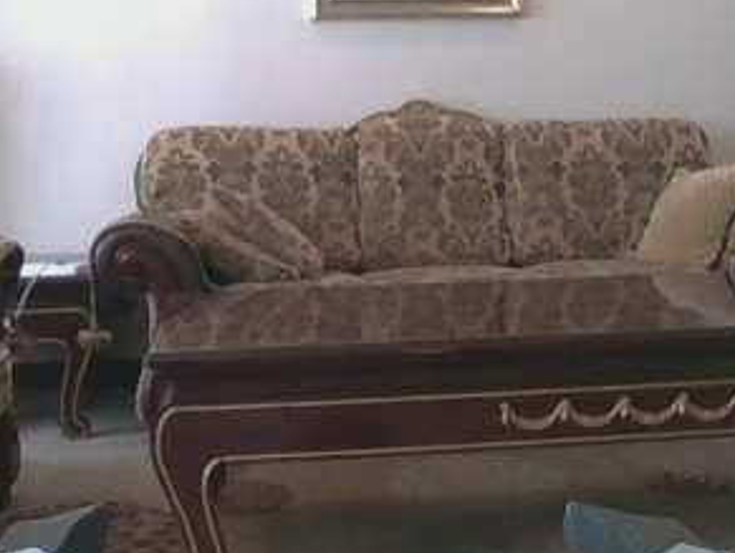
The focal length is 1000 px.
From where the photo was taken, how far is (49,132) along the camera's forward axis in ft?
12.076

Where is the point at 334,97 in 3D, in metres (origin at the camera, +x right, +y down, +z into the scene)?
(-0.132, -0.685, 3.832)

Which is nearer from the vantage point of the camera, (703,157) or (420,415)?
(420,415)

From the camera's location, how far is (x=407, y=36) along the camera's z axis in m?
3.852

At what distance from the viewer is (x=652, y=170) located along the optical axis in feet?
12.106

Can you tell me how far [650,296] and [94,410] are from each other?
1.968m

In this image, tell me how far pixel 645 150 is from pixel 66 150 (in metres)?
2.138

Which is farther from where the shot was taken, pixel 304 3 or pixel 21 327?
pixel 304 3

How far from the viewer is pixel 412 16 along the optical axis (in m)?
3.843

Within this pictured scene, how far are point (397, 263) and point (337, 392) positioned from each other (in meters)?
1.843

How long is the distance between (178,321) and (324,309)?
31.8 cm

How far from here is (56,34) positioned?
3.649m

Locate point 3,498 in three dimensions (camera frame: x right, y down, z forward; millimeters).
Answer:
(-886, 542, 2345)

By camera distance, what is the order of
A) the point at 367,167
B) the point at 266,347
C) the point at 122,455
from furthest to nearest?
the point at 367,167 > the point at 122,455 > the point at 266,347

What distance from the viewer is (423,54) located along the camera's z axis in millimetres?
3867

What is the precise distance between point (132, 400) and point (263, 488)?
854 mm

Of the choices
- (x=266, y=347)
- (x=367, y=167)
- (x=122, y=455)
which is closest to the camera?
(x=266, y=347)

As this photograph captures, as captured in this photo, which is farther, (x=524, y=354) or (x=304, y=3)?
(x=304, y=3)

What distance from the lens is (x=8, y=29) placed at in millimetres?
3620

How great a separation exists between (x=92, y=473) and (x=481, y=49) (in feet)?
7.301

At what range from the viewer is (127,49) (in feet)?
12.125

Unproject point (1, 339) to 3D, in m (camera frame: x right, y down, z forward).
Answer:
(-0.877, 0.152, 2.313)

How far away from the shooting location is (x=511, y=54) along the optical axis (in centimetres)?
391.8
